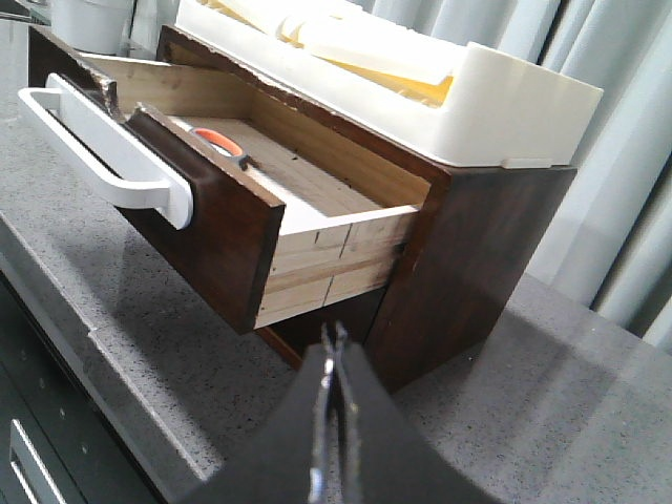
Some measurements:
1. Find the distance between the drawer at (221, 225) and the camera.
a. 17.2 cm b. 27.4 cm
b
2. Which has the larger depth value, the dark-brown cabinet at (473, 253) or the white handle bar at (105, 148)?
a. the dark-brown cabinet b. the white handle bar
a
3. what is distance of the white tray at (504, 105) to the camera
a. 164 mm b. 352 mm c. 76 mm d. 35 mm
b
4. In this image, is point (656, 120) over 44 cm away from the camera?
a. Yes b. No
a
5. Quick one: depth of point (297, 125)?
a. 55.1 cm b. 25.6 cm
a
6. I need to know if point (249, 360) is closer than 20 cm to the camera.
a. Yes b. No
b
